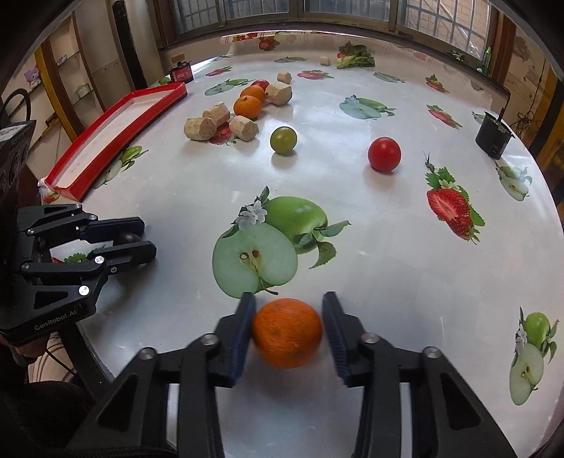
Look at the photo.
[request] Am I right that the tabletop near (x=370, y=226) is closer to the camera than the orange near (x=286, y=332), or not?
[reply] No.
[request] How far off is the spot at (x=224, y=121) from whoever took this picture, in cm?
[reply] 23.3 centimeters.
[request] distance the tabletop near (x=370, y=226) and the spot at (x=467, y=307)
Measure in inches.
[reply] 4.1 inches.
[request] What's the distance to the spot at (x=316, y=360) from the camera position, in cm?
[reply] 11.0 centimeters.
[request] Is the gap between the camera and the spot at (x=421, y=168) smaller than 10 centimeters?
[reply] No.
